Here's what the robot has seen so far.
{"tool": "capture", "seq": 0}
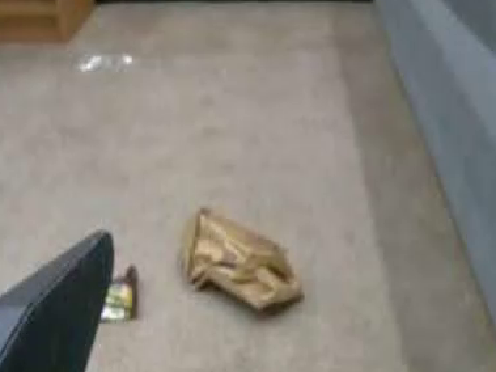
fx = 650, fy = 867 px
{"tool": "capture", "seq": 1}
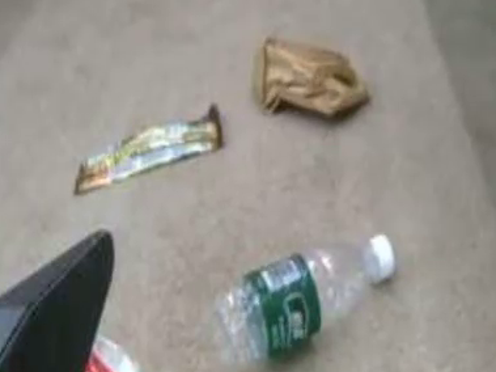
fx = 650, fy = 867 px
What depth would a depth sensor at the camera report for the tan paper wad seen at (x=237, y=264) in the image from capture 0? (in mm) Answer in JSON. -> {"answer_mm": 792}
